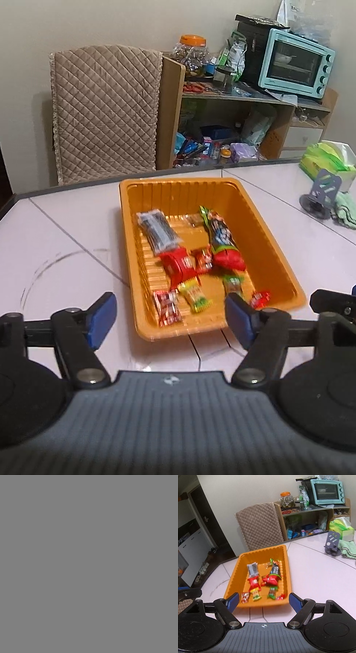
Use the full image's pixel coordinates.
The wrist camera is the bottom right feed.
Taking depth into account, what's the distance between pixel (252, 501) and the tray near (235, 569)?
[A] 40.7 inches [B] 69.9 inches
A
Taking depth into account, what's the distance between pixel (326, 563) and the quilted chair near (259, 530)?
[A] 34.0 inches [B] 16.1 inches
A
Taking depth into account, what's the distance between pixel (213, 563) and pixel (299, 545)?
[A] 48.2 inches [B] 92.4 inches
B
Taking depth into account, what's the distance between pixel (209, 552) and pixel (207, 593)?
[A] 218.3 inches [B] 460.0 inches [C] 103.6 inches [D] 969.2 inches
C
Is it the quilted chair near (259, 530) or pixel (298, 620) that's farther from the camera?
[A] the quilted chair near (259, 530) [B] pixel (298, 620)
A
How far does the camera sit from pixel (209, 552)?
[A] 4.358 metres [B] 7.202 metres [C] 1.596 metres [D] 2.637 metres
D
